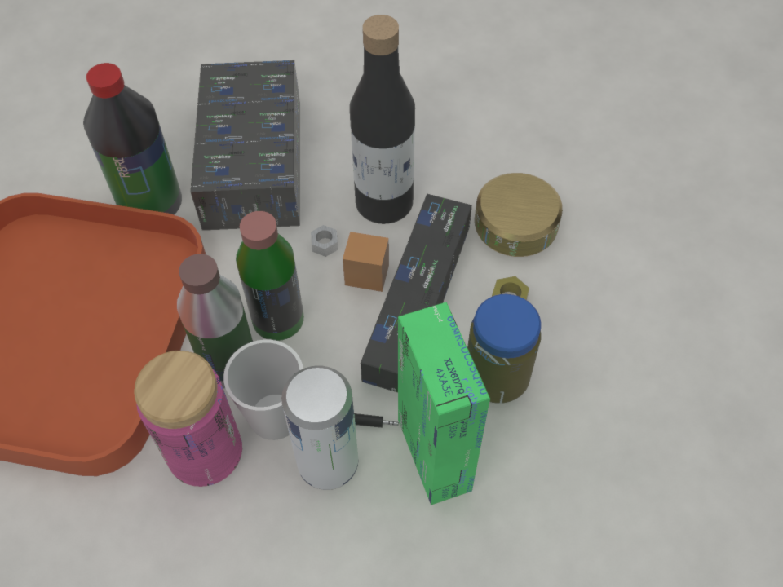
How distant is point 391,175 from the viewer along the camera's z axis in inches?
34.27

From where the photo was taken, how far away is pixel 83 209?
91.6 cm

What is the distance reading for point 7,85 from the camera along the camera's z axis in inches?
41.00

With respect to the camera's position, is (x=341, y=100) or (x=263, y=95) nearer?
(x=263, y=95)

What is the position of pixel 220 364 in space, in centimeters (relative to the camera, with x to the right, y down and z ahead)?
(-14.8, 6.2, 79.6)

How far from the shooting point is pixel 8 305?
88.1cm

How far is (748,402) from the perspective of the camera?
825mm

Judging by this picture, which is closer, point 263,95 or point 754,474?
point 754,474

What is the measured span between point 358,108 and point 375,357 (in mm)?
222

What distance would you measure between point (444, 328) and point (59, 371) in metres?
0.393

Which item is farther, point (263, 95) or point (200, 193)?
point (263, 95)

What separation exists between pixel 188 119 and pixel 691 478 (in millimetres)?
636

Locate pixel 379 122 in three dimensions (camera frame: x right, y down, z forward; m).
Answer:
(-0.010, -0.151, 0.812)

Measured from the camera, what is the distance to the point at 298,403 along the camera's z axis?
680mm

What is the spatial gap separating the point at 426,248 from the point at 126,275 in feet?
0.966

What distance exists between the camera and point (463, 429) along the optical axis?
25.91 inches

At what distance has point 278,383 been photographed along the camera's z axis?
0.813 meters
